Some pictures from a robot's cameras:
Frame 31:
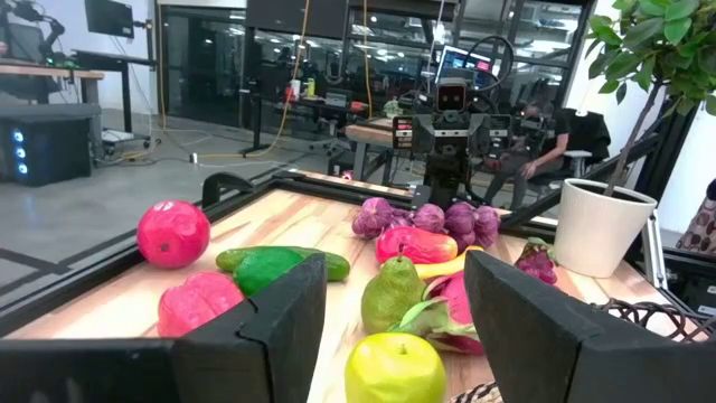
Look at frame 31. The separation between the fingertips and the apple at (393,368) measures 16.8cm.
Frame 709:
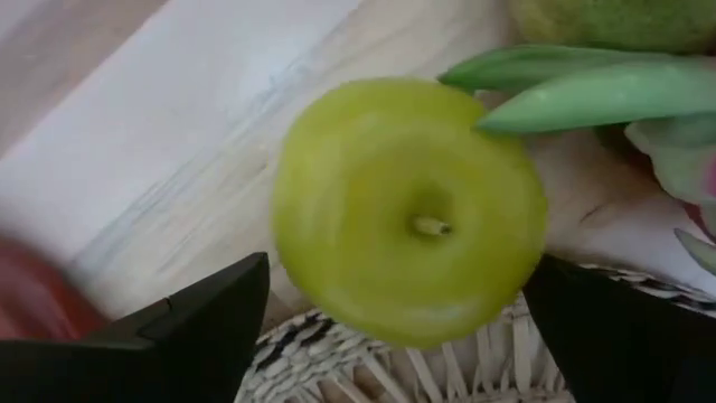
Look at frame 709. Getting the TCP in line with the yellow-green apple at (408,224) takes 0.0cm right and 2.4cm up.
